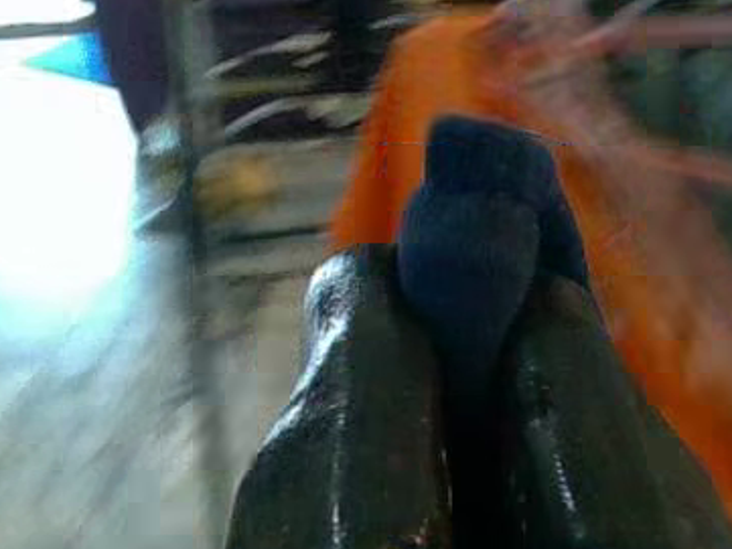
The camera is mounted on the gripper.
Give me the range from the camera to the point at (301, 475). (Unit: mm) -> About 62mm.
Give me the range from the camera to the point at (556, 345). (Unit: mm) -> About 69mm.
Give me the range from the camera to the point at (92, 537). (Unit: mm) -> About 993mm.
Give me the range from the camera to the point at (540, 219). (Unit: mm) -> About 79mm.
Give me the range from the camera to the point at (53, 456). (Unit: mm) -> About 1102mm.
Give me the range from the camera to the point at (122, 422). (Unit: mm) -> About 1155mm.
